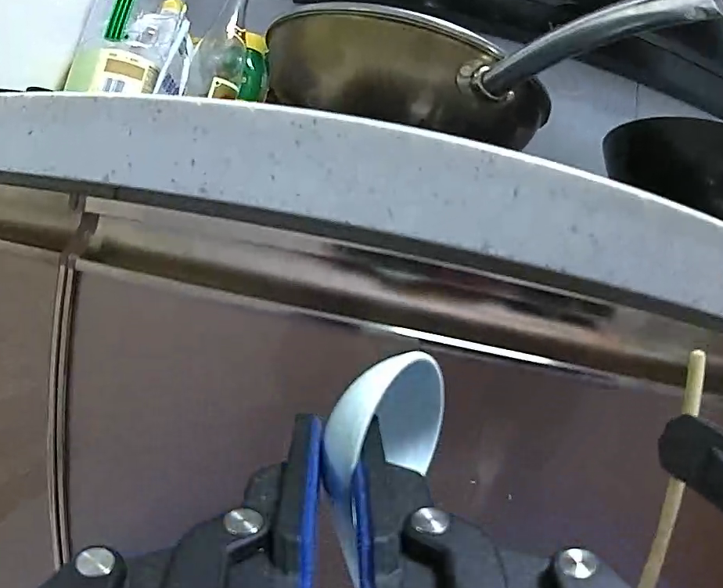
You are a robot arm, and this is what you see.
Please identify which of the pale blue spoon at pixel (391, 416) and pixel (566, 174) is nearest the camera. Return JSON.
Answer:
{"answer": "pale blue spoon at pixel (391, 416)"}
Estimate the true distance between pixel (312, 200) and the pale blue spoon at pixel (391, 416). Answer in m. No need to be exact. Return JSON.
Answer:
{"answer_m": 0.09}
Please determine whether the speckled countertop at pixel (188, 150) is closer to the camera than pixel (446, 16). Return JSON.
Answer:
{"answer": true}
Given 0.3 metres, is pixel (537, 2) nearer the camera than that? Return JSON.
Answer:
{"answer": false}
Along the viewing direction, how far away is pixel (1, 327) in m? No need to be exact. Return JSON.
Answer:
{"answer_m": 0.21}
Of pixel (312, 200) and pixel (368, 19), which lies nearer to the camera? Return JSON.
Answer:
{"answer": "pixel (312, 200)"}
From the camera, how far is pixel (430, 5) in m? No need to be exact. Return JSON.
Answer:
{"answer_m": 0.69}
